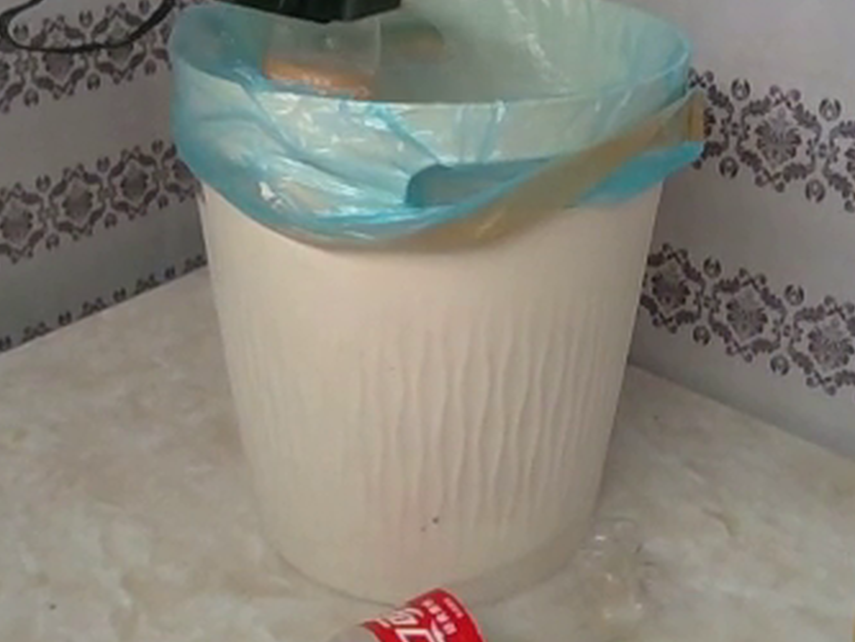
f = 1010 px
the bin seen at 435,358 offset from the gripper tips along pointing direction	330 mm
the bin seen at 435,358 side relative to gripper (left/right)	right
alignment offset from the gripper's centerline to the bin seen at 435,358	right: 19 mm, then down: 195 mm
